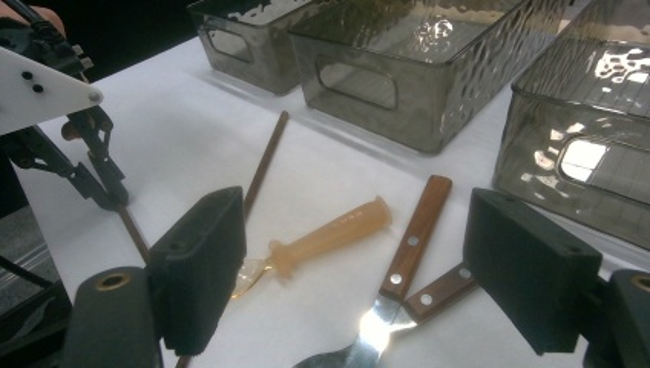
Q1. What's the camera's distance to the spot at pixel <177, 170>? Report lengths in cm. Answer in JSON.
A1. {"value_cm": 30.0}

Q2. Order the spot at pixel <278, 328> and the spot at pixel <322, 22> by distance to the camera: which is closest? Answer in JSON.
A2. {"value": "spot at pixel <278, 328>"}

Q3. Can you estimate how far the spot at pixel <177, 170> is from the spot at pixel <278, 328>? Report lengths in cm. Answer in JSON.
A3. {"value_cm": 18.3}

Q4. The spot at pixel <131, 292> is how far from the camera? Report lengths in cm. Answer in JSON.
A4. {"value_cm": 6.0}

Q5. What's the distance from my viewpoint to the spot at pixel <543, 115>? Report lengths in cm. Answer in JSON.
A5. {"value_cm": 17.3}

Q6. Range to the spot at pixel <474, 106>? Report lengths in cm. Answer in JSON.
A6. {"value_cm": 27.2}

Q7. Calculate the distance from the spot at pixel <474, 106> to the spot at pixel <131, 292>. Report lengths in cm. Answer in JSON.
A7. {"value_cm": 27.7}

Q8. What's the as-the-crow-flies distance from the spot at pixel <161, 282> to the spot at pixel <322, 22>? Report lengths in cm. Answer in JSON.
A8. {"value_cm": 30.7}

